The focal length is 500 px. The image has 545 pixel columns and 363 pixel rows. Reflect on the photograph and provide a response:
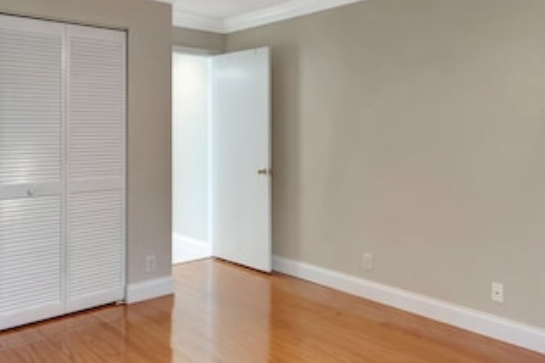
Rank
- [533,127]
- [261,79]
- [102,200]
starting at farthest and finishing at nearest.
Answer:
[261,79], [102,200], [533,127]

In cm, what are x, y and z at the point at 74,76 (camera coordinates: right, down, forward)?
(-140, -75, 342)

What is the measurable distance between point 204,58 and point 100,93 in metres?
2.01

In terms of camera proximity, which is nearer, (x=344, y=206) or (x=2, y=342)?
(x=2, y=342)

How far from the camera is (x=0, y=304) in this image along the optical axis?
324 centimetres

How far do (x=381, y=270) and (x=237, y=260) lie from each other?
158 cm

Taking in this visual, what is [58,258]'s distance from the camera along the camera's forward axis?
349 cm

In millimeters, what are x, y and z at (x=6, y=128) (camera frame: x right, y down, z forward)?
(-1724, -345, 3152)

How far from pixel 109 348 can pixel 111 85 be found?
1801 millimetres

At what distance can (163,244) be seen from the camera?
402 cm

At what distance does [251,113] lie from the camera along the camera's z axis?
469 cm

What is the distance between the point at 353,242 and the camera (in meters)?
4.13

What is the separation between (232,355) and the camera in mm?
3023

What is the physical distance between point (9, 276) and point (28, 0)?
180 cm

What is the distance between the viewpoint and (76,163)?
3.50m

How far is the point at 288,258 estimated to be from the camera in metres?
4.70

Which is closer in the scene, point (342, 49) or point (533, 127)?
point (533, 127)

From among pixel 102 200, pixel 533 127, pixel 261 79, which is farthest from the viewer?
pixel 261 79

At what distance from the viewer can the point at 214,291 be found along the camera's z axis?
4169 mm

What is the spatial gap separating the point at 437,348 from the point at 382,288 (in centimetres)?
80

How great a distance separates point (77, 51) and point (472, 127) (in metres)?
2.74

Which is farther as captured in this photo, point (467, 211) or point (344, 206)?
point (344, 206)

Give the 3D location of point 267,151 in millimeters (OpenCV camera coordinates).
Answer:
(-58, -288, 4601)
